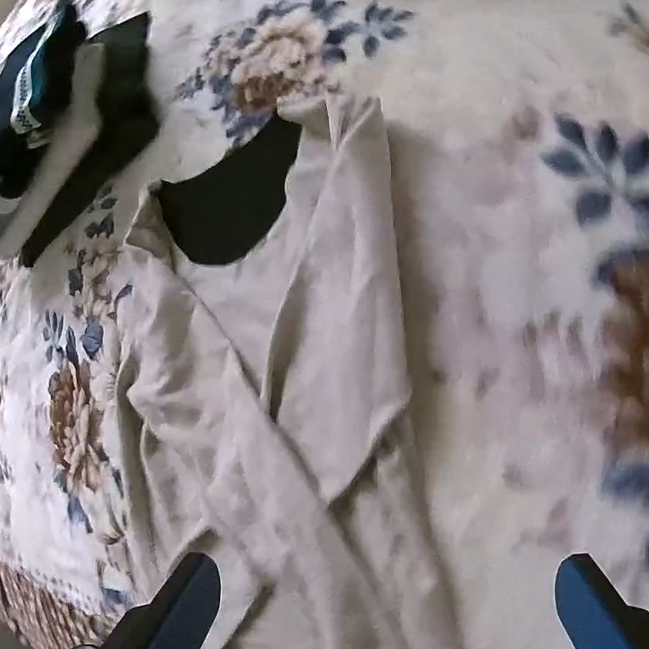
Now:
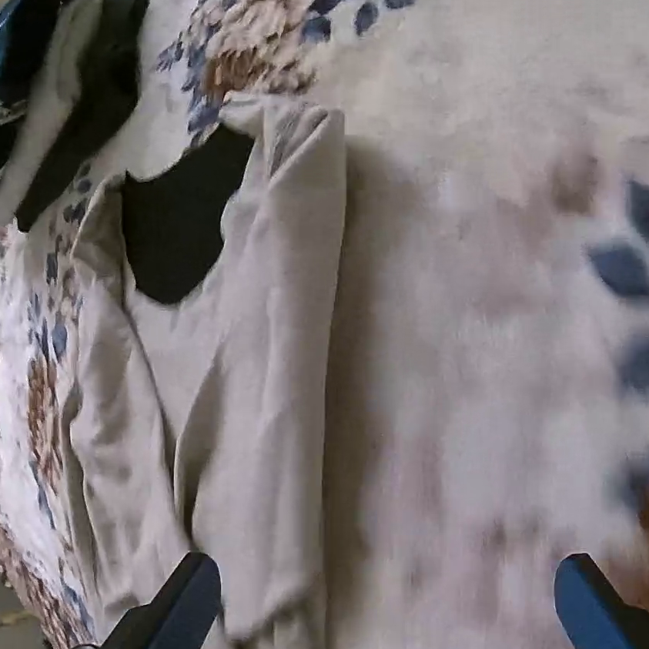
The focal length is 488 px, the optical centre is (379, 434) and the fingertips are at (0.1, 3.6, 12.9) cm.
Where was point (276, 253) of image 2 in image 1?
[355, 180]
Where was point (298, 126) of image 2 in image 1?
[355, 106]
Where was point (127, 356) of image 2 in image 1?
[191, 311]
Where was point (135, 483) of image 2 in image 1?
[205, 421]
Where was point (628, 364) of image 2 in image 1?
[580, 208]
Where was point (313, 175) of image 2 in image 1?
[372, 133]
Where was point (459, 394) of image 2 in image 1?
[485, 252]
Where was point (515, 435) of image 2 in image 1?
[526, 266]
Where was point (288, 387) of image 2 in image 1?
[374, 262]
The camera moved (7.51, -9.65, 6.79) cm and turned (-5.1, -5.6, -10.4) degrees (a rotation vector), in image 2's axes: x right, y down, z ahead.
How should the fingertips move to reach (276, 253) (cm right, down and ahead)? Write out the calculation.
Same point in image 1: (355, 180)
Lens distortion: noticeable, but triangulation still works here
Corrected for the turn = (355, 180) rotated by (5.1, 5.6, 10.4) degrees = (456, 125)
Disparity in x = 456 - 276 = 180 px
Pixels from centre = 456 - 379 = 77 px
Depth = (focal length · move right - pixels from centre · move ahead) / disparity = (488 · 7.51 - 77 · 6.79) / 180 = (3664.88 - 522.83) / 180 = 3142.05 / 180 = 17.5 cm
Right of the camera ≈ -3.9 cm
Down from the camera ≈ -6.9 cm
From the fingertips = (right, down, depth) - fingertips = (-3.9, -6.9, 17.5) - (0.1, 3.6, 12.9) = (-4.0, -10.5, 4.6) cm
Between the fingers? no
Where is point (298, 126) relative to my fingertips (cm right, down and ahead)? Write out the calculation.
Same point in image 1: (355, 106)
Lens distortion: too large to triangulate
Estimated depth ≈ 17.2 cm
Right of the camera ≈ -3.4 cm
Down from the camera ≈ -12.9 cm
From the fingertips = (right, down, depth) - fingertips = (-3.4, -12.9, 17.2) - (0.1, 3.6, 12.9) = (-3.5, -16.5, 4.3) cm
Between the fingers? no
